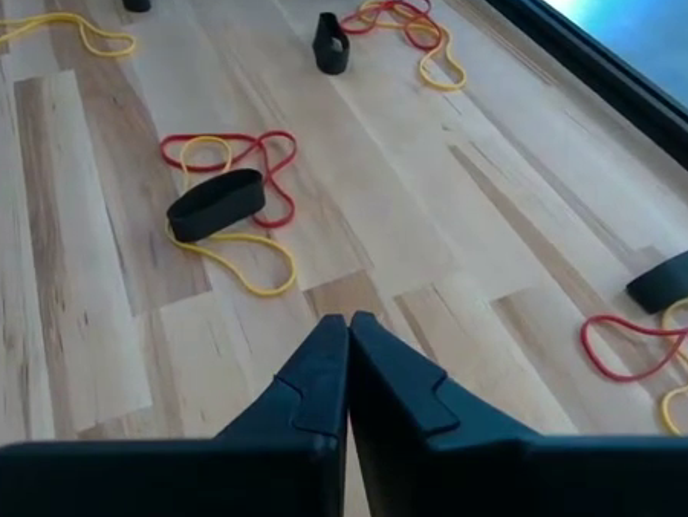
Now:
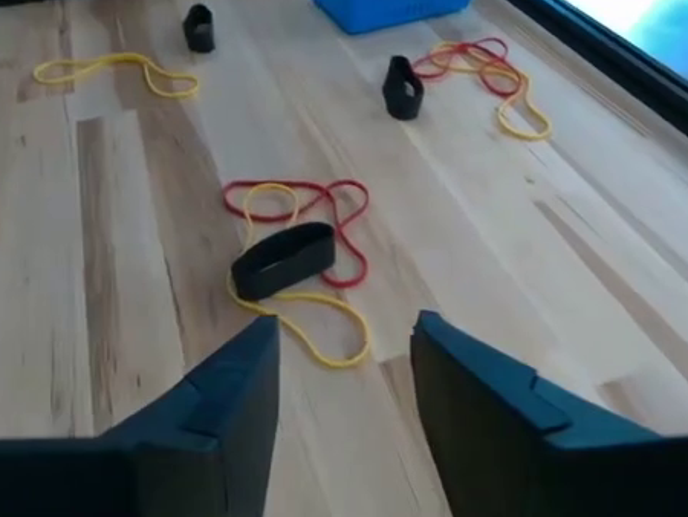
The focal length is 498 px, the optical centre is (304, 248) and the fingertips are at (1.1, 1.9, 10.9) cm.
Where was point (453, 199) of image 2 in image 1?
[375, 146]
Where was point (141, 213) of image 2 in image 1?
[82, 168]
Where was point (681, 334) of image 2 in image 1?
[564, 255]
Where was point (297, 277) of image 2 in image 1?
[230, 220]
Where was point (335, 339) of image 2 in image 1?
[264, 272]
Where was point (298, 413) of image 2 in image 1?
[231, 335]
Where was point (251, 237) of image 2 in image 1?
[187, 186]
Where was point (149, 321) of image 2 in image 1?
[93, 265]
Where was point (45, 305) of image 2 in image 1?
out of view
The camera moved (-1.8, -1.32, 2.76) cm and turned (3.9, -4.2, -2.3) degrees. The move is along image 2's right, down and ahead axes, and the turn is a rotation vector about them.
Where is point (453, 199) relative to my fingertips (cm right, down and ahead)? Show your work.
Same point in image 1: (375, 146)
Lens distortion: small
Corrected for the turn = (375, 146) rotated by (-3.9, 4.2, 2.3) degrees = (415, 183)
Disparity in x = 415 − 453 = -38 px
Pixels from centre = 415 − 304 = 111 px
Depth = (focal length × move right − pixels from centre × move ahead) ÷ disparity = (498 × (-1.8) − 111 × 2.76) ÷ (-38) = (-896.4 − 306.36) ÷ (-38) = -1202.76 ÷ (-38) = 31.7 cm
Right of the camera = (x − centre x) × depth ÷ focal length = (453 − 304) × 31.7 ÷ 498 = 9.5 cm
Down from the camera = (y − centre y) × depth ÷ focal length = (199 − 248) × 31.7 ÷ 498 = -3.1 cm
Offset = (right, down, depth) − fingertips = (9.5, -3.1, 31.7) − (1.1, 1.9, 10.9) = (8.4, -5.0, 20.8) cm
Between the fingers? no
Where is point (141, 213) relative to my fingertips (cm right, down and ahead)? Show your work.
Same point in image 1: (82, 168)
Lens distortion: small
Corrected for the turn = (82, 168) rotated by (-3.9, 4.2, 2.3) degrees = (129, 196)
Disparity in y = 196 − 213 = -17 px
Pixels from centre = 196 − 248 = -52 px
Depth = (focal length × move down − pixels from centre × move ahead) ÷ disparity = (498 × (-1.32) − (-52) × 2.76) ÷ (-17) = (-657.36 − (-143.52)) ÷ (-17) = -513.84 ÷ (-17) = 30.2 cm
Right of the camera = (x − centre x) × depth ÷ focal length = (141 − 304) × 30.2 ÷ 498 = -9.9 cm
Down from the camera = (y − centre y) × depth ÷ focal length = (213 − 248) × 30.2 ÷ 498 = -2.1 cm
Offset = (right, down, depth) − fingertips = (-9.9, -2.1, 30.2) − (1.1, 1.9, 10.9) = (-11.0, -4.0, 19.3) cm
Between the fingers? no
